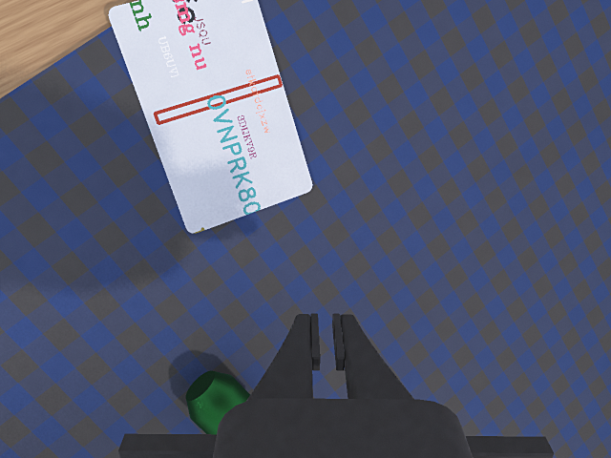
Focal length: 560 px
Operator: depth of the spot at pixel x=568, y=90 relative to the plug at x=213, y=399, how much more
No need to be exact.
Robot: 54 millimeters, approximately.
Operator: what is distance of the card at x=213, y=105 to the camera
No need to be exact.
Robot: The depth is 211 millimeters.
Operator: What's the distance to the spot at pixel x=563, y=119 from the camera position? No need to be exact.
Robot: Roughly 265 millimeters from the viewpoint.
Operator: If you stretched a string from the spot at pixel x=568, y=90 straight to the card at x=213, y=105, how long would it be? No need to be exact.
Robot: Best guess: 169 millimeters.
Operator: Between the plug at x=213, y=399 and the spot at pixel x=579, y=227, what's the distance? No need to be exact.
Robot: About 196 millimeters, straight-line.
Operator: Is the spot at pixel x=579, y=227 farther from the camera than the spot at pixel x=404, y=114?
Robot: yep
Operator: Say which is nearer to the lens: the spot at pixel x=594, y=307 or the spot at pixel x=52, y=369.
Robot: That would be the spot at pixel x=52, y=369.
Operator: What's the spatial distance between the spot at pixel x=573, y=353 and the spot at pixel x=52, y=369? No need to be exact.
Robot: About 248 millimeters apart.
